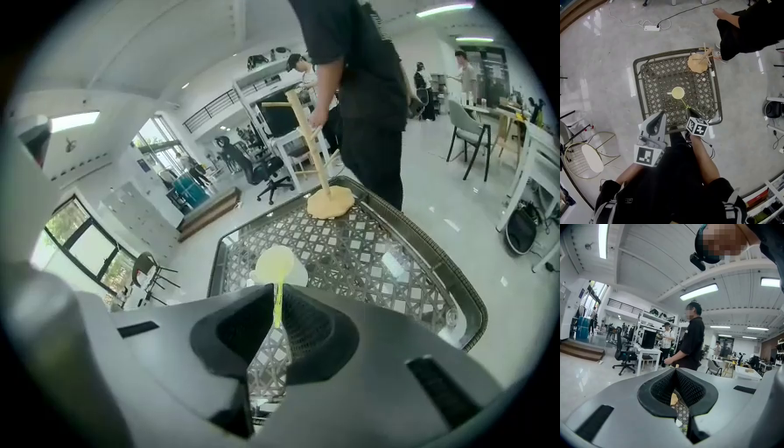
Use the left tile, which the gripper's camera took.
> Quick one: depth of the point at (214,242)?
6.3 ft
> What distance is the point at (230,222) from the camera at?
6.9 ft
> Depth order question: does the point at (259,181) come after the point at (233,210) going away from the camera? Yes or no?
no
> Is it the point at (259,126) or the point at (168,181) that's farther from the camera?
the point at (168,181)
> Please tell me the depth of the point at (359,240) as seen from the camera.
1.0 ft
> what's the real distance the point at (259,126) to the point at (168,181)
11.8 ft
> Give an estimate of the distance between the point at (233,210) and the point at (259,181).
2.8 ft
